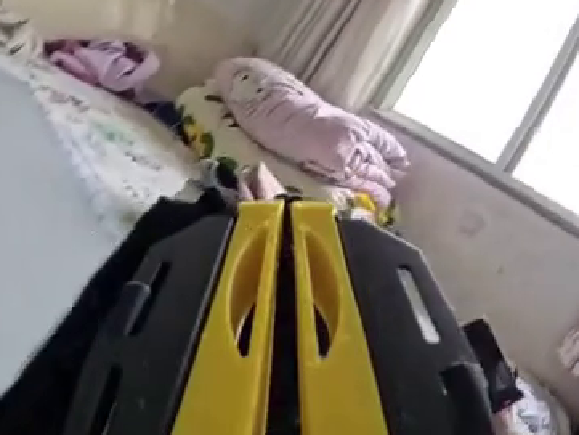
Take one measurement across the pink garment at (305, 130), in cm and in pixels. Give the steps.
True span ≈ 26.4 cm
Opposite edges: (288, 160), (323, 100)
Span in the image = √((323 - 288)² + (160 - 100)²) = 69 px
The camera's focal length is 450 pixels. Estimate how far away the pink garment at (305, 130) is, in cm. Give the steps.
Depth = focal length × true span / span in the image = 450 × 26.4 / 69 = 172.2 cm
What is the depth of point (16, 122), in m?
0.95
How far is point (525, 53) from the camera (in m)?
2.05
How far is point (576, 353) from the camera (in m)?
1.32
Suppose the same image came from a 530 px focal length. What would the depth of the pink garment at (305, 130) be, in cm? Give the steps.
Depth = focal length × true span / span in the image = 530 × 26.4 / 69 = 202.8 cm
